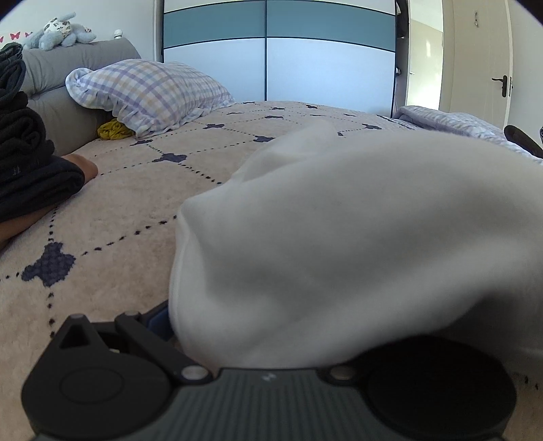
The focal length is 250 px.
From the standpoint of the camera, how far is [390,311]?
6.4 centimetres

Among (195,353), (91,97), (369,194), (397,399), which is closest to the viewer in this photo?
(397,399)

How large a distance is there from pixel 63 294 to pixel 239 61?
1.735 m

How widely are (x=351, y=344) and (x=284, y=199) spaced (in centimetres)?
5.4

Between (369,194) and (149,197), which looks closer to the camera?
(369,194)

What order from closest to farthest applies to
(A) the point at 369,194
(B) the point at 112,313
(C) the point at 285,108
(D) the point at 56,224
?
(A) the point at 369,194 < (B) the point at 112,313 < (D) the point at 56,224 < (C) the point at 285,108

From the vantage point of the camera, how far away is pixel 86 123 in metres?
0.574

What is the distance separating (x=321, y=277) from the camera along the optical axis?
3.12 inches

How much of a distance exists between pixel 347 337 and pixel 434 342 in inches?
1.30

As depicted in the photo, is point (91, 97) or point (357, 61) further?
point (357, 61)

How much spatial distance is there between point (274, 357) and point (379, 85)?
1.845 meters

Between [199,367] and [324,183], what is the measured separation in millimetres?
70

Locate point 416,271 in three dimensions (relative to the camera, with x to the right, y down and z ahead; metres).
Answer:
(0.043, 0.010, 0.064)

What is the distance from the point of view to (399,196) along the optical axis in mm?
68

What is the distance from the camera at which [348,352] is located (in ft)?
0.223

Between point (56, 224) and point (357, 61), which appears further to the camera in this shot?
point (357, 61)

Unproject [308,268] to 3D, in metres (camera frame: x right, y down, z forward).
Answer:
(0.013, 0.010, 0.081)

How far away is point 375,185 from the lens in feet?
0.240

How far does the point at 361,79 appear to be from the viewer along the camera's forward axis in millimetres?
1368

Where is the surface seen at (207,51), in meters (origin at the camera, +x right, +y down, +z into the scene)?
(-0.419, -1.267, 1.339)

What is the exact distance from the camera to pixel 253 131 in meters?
0.570

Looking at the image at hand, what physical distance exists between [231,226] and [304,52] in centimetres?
171.6

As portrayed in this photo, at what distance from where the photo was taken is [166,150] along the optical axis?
1.493ft
